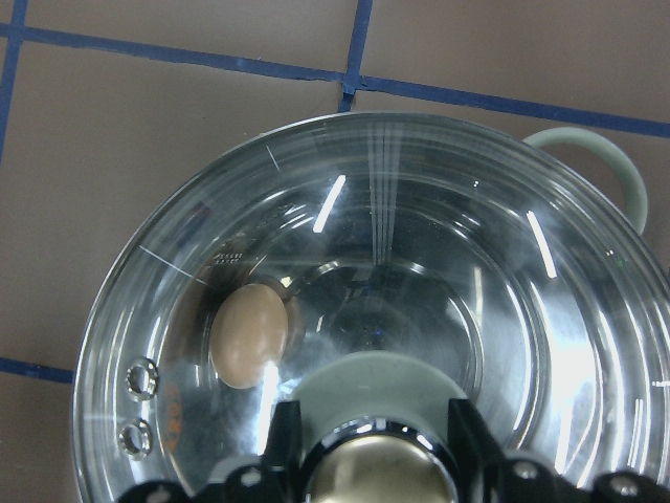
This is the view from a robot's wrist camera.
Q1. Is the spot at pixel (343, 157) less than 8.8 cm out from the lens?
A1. No

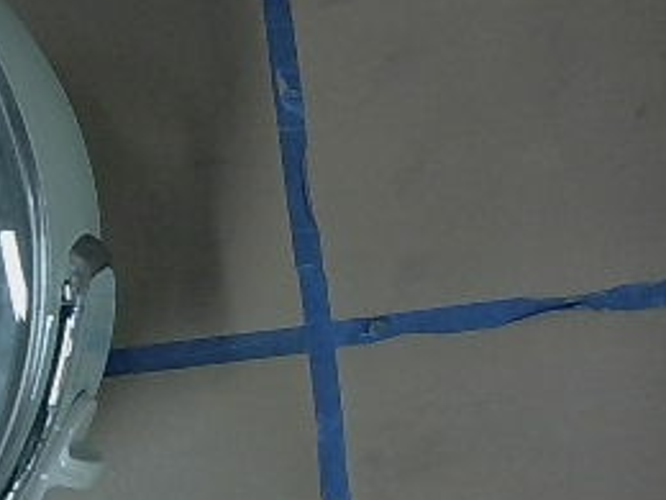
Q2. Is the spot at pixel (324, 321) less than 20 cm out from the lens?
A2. No

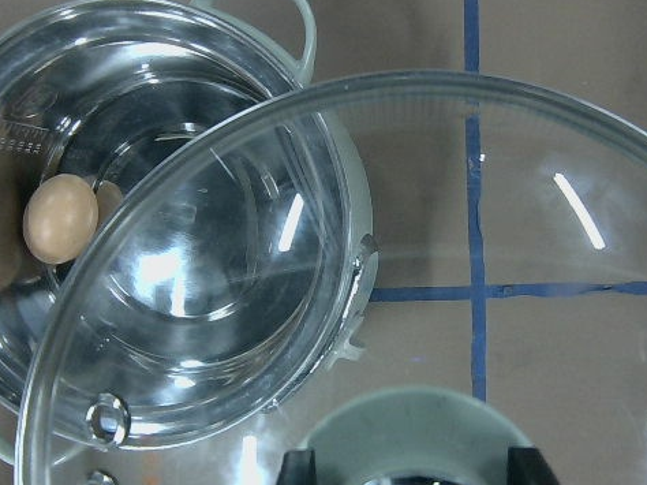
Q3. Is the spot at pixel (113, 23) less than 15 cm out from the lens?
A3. No

